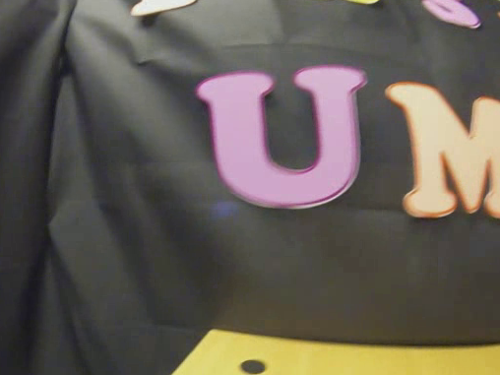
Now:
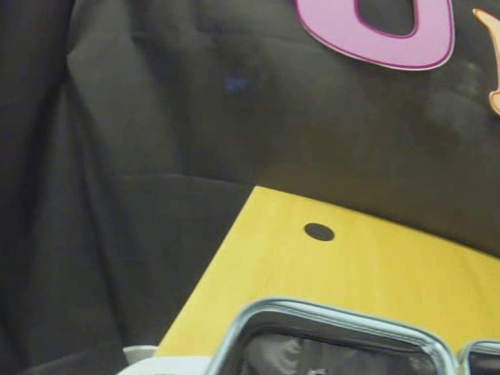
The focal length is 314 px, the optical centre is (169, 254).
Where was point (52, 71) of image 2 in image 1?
[39, 237]
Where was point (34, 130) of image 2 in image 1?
[28, 289]
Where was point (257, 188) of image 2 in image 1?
[210, 333]
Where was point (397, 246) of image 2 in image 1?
[331, 366]
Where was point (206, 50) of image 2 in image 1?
[153, 219]
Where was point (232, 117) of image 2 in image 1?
[181, 274]
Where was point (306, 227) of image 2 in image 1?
[242, 364]
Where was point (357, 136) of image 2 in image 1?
[285, 276]
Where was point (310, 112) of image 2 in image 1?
[241, 263]
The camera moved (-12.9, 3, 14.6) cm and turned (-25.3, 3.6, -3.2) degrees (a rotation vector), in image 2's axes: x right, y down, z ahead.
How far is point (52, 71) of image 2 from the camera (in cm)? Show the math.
Match in image 1: (39, 237)
Lens distortion: too large to triangulate
Estimated depth: about 45.1 cm
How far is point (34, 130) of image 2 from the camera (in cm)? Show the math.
Match in image 1: (28, 289)
Lens distortion: too large to triangulate
Estimated depth: about 48.3 cm
